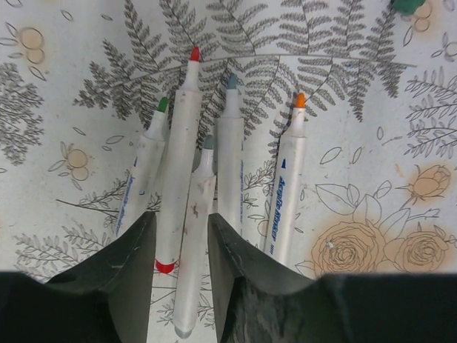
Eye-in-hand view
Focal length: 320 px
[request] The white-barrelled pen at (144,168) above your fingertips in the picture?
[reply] Yes.
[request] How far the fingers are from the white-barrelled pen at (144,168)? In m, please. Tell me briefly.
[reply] It measures 0.030 metres.
